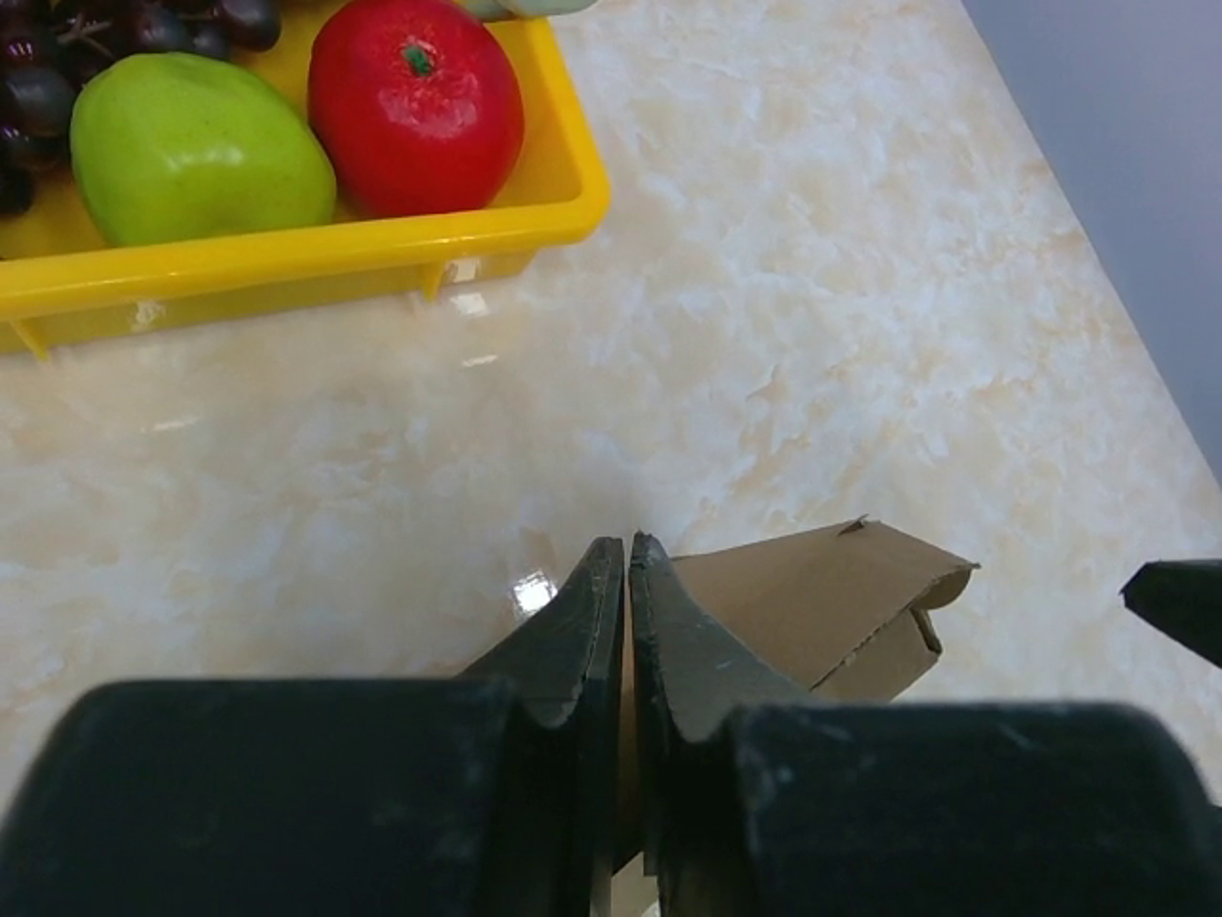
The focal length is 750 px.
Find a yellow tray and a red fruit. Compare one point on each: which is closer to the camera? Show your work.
Yellow tray: at (69, 287), depth ≈ 19.4 cm
Red fruit: at (413, 85), depth ≈ 23.9 cm
Comparison: 19.4 < 23.9
Closer to the camera: yellow tray
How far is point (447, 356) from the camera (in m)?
0.295
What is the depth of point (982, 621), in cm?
36.5
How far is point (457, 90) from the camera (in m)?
0.245
